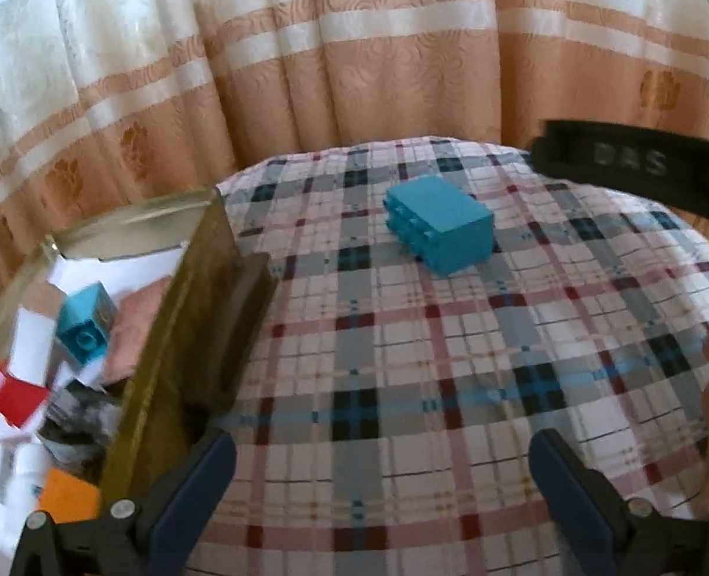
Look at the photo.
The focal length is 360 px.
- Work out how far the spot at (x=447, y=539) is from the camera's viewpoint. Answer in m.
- 0.101 meters.
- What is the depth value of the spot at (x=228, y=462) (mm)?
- 96 millimeters.
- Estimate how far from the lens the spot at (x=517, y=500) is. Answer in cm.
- 10.6 centimeters.
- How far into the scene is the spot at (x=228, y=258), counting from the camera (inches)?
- 9.1 inches.
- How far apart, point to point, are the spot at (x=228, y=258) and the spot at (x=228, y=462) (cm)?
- 16.1 centimeters.
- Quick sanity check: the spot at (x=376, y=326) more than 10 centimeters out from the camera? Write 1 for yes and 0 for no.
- 1
